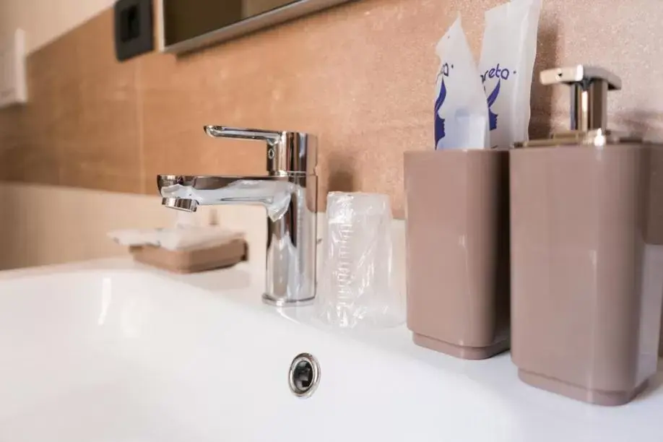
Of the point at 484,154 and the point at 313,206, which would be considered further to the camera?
the point at 313,206

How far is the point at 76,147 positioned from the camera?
54.0 inches

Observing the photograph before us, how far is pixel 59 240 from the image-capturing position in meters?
1.44

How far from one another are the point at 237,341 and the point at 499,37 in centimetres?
39

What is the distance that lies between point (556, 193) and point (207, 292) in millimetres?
427

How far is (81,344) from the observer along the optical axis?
0.75 metres

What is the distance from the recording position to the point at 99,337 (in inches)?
30.1

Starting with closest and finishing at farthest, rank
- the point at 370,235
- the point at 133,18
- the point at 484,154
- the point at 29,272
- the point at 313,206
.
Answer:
the point at 484,154
the point at 370,235
the point at 313,206
the point at 29,272
the point at 133,18

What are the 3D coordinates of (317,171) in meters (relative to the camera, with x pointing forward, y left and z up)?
(0.72, 0.02, 0.06)

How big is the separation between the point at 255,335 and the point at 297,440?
0.12 meters

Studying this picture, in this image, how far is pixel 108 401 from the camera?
0.66 meters

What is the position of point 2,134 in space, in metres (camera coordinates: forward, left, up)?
(1.79, 1.02, 0.27)

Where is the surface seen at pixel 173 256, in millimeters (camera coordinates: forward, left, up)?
(776, 212, -48)

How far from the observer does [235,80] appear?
2.79 feet

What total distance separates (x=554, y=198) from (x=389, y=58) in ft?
1.07

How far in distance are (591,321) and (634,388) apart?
0.05 m

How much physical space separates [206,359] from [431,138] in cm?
34

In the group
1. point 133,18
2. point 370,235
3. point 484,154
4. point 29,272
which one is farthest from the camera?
point 133,18

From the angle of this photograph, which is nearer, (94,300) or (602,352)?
(602,352)

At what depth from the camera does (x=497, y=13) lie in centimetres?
46

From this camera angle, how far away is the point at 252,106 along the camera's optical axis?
0.82 meters

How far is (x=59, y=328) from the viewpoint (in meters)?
0.75
